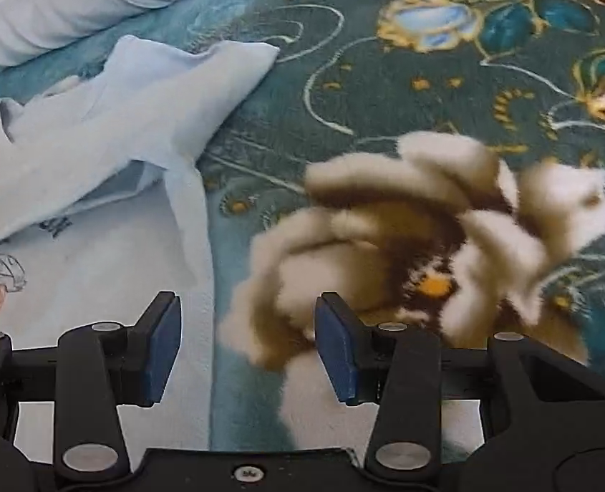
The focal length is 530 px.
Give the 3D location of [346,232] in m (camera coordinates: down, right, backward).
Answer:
(-0.006, 0.019, -0.229)

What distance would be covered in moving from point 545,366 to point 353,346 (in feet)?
0.118

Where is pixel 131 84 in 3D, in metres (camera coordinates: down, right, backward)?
(-0.110, -0.118, -0.345)

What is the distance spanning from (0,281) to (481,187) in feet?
0.851

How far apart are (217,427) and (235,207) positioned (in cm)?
11.3

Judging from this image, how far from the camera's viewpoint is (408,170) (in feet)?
0.796

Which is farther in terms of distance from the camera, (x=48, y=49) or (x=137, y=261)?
(x=48, y=49)

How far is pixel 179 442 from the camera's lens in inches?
7.29

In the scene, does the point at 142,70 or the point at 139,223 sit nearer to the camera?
the point at 139,223

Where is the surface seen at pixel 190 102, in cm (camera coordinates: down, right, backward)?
(-8.5, -6.6, -30.5)

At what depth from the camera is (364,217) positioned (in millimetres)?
232

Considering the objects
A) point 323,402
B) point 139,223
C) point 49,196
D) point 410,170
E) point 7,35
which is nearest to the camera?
point 323,402

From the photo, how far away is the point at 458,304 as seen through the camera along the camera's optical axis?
190 mm

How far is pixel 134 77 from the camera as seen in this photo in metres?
0.346

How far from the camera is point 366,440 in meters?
0.168

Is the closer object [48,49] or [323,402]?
[323,402]

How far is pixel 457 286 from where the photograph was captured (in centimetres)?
19.5

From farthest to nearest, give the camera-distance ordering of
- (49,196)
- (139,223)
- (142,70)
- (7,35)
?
1. (7,35)
2. (142,70)
3. (49,196)
4. (139,223)

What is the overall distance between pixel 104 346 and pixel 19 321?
19.1 cm

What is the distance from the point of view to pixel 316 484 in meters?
0.057

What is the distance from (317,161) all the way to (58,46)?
0.397 metres

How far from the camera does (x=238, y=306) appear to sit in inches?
8.68

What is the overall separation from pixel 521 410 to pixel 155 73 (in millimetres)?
340
